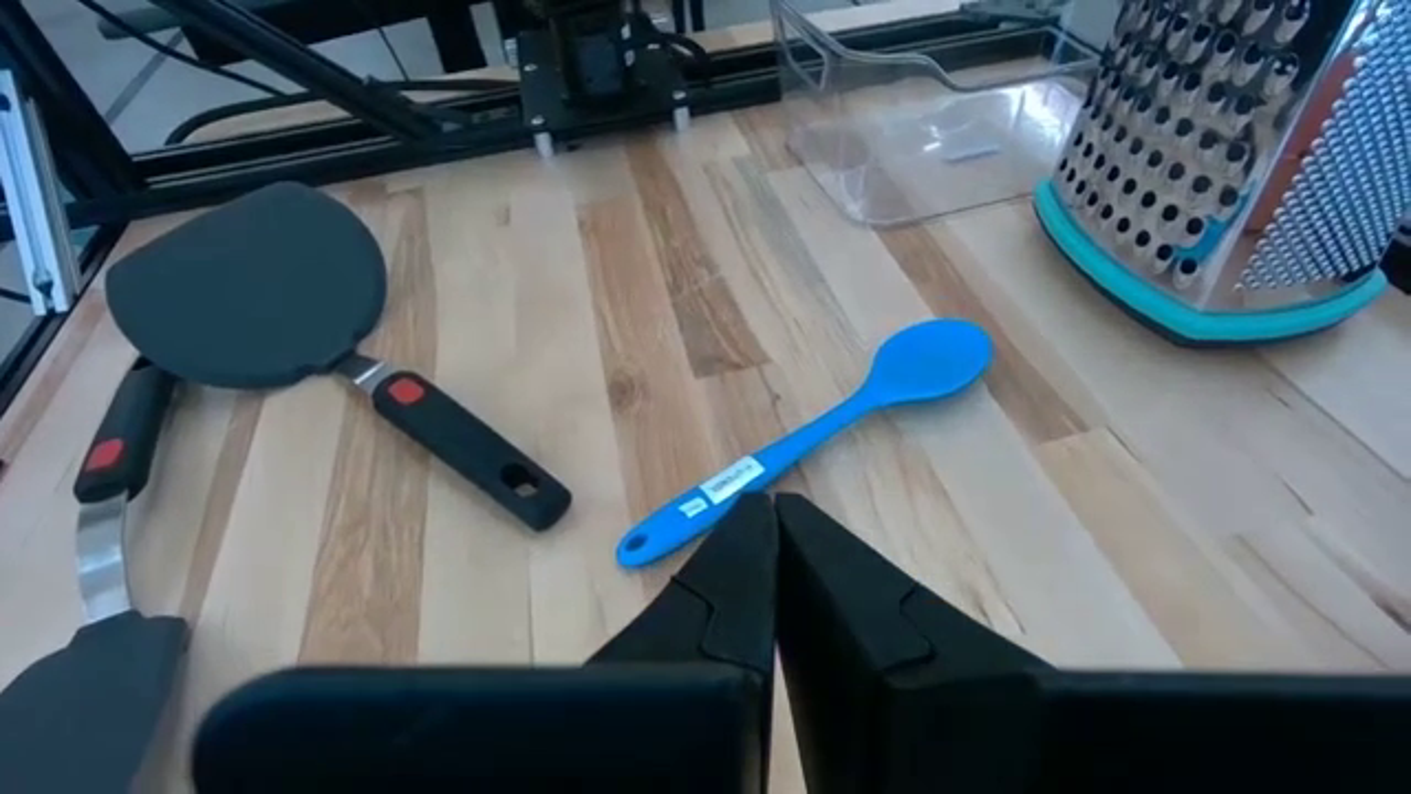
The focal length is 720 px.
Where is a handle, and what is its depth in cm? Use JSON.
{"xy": [413, 404], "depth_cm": 32.9}
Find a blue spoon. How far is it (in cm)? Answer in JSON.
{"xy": [933, 356], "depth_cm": 33.7}
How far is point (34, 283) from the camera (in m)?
0.445
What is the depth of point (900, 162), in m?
0.477
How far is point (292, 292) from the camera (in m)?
0.387
